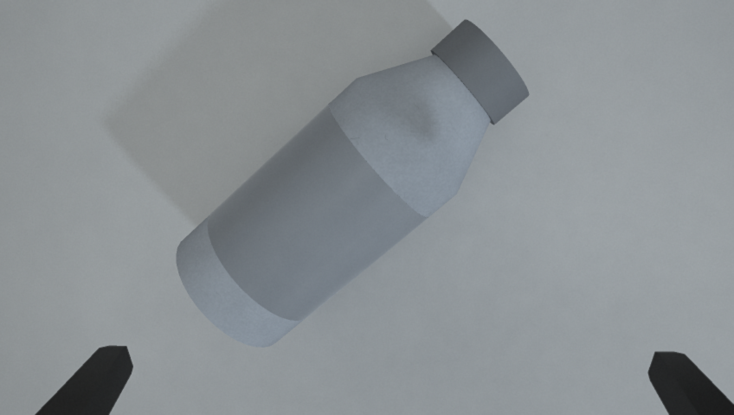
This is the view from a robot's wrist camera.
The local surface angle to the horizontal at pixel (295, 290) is 42 degrees.
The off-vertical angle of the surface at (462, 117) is 50 degrees.
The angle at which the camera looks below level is 77 degrees.
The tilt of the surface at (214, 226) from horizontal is 42 degrees.
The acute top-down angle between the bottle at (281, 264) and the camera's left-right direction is 40 degrees.
